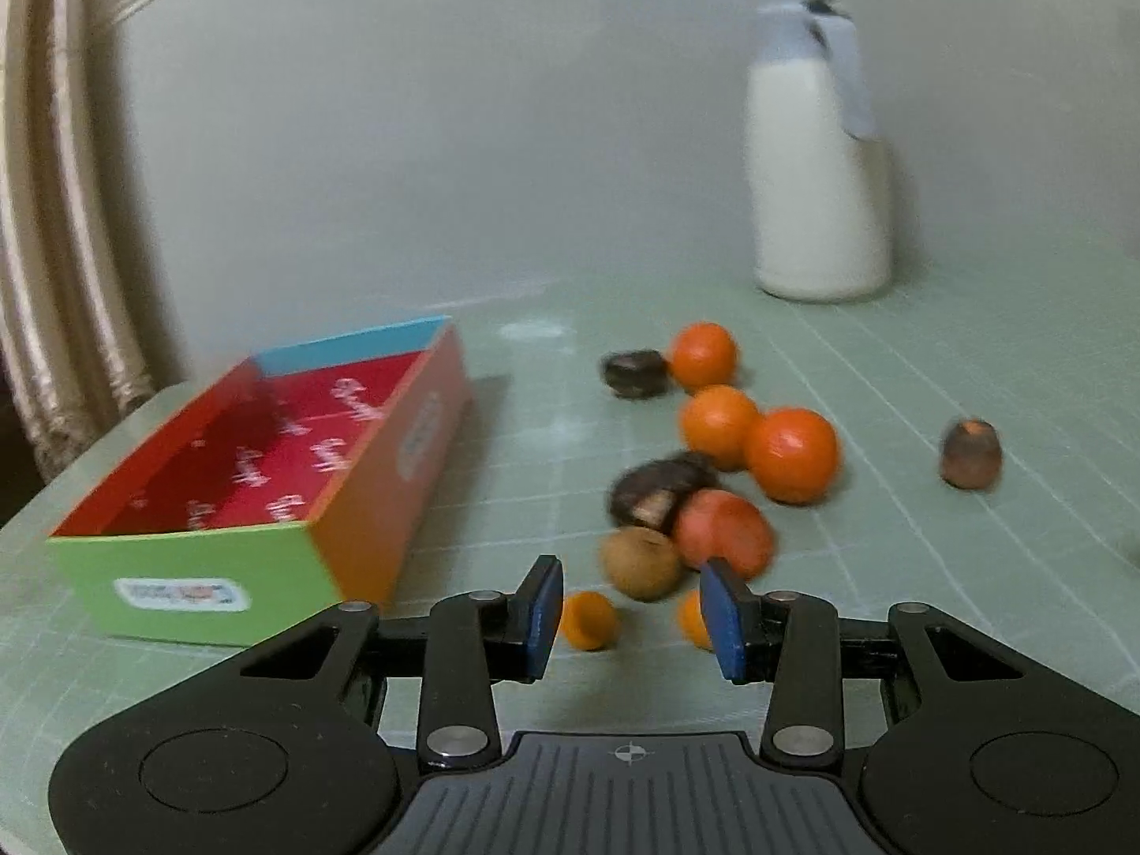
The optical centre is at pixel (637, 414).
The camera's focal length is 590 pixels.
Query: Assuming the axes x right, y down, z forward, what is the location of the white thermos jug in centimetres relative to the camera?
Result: 14.5, -22.1, 41.1
